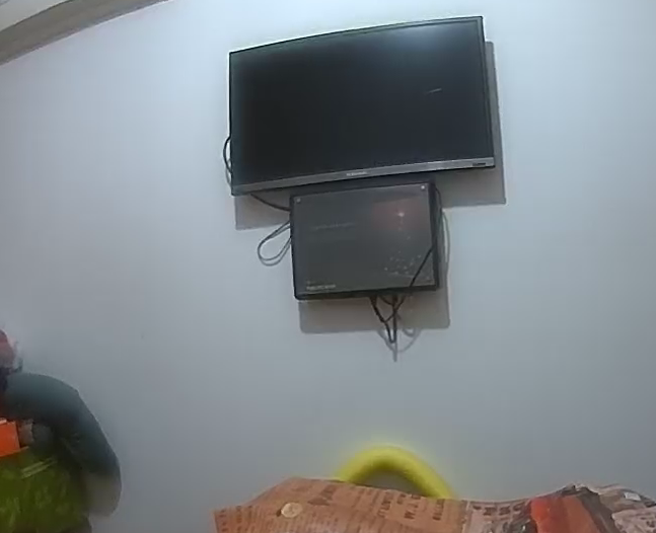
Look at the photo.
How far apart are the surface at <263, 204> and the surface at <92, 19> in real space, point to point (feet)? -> 3.3 ft.
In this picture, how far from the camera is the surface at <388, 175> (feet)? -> 5.4 ft.
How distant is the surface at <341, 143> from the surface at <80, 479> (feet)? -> 4.3 ft.
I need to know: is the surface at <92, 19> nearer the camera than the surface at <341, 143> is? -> No.
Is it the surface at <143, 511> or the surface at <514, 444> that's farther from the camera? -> The surface at <143, 511>.
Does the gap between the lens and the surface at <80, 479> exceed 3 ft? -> Yes.
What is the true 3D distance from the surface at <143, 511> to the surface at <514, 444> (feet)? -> 3.9 ft.
